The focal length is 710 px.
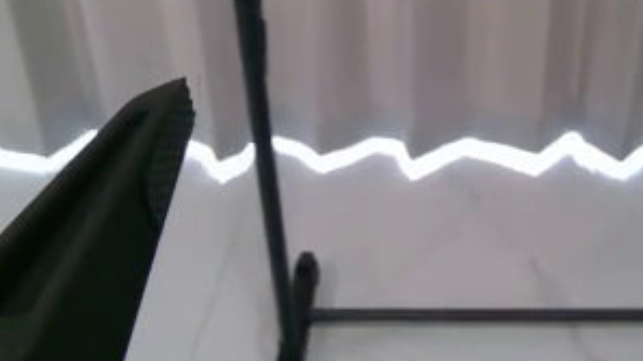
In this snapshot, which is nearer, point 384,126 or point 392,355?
point 392,355

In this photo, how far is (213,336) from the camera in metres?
1.081

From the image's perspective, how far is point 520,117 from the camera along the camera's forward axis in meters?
1.388

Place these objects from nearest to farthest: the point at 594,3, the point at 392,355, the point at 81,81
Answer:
the point at 392,355 → the point at 594,3 → the point at 81,81

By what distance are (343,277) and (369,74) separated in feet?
1.479

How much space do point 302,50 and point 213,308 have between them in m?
0.544

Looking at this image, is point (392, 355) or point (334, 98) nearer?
point (392, 355)

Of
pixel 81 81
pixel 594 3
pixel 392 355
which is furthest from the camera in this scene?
pixel 81 81

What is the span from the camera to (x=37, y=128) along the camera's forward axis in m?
1.500

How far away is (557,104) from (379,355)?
0.654 meters

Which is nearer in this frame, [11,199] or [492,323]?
[492,323]

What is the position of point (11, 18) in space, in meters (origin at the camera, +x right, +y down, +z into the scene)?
(-0.582, -0.310, 1.388)

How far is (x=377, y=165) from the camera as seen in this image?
1.415 meters

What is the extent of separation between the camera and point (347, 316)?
1.090 m

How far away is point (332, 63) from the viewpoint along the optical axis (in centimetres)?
139.0

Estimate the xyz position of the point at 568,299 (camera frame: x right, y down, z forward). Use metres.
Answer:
(0.390, 0.188, 1.097)

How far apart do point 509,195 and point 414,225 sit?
0.664 feet

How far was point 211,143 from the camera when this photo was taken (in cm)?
147.8

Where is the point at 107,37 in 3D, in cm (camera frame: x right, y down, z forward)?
(-41.9, -28.5, 143.4)

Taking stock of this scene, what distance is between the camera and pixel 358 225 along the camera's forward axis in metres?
1.271

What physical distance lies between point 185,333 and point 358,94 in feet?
1.971

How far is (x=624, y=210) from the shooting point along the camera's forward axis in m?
1.258

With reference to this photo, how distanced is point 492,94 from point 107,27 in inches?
30.38
